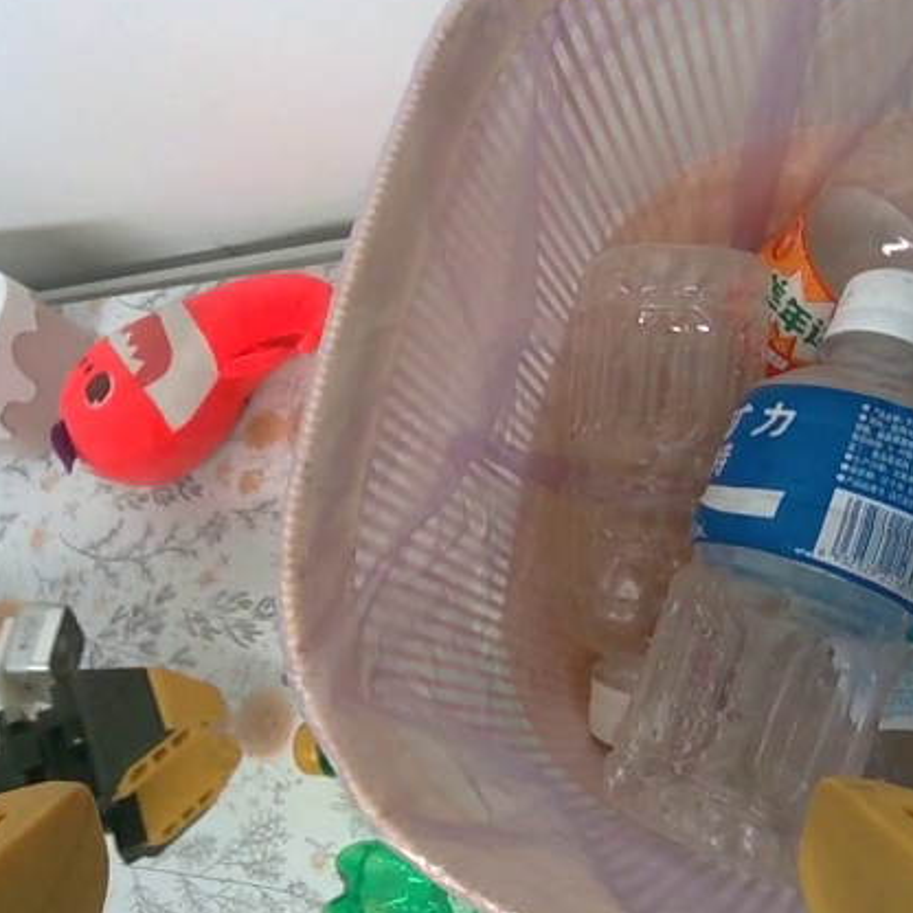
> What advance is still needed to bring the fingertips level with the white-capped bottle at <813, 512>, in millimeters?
116 mm.
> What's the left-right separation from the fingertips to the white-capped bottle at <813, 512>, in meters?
0.087 m to the right.
